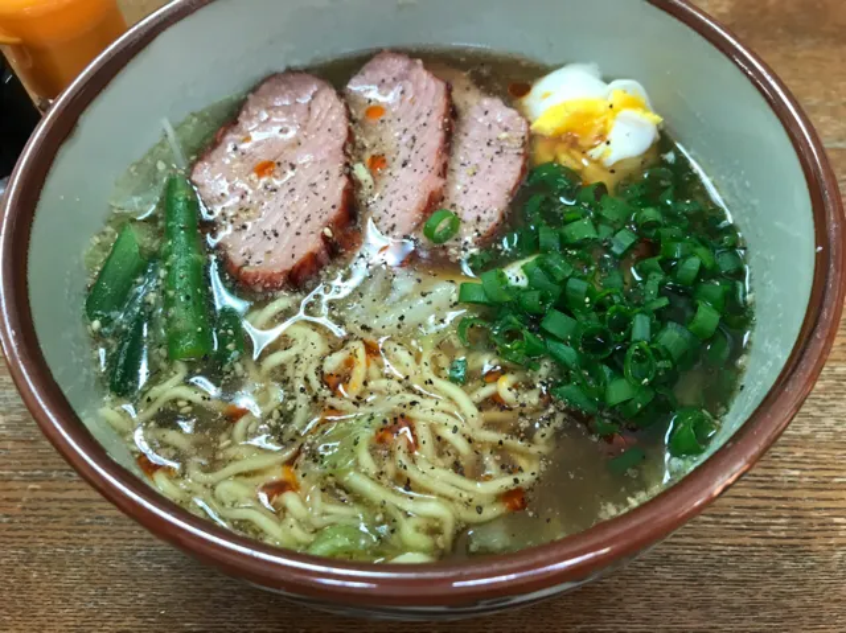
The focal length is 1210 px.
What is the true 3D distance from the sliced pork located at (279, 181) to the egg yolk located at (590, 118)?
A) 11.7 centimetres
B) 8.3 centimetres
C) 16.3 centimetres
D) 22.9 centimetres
B
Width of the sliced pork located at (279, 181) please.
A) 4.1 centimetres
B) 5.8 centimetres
A
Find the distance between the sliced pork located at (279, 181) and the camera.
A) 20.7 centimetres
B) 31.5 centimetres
B
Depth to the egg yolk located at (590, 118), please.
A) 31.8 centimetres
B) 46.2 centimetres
A
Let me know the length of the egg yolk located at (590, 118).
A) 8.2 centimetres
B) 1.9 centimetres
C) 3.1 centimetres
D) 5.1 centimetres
C
